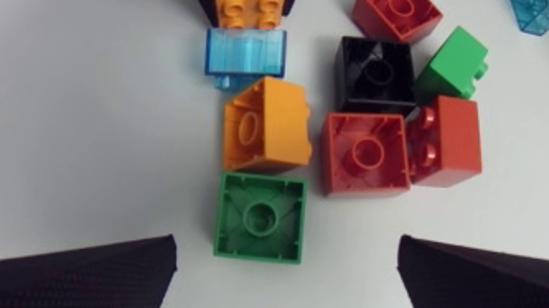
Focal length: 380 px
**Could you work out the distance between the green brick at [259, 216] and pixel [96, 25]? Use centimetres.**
13.7

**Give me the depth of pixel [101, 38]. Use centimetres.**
17.8

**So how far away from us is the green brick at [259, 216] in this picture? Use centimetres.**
14.1

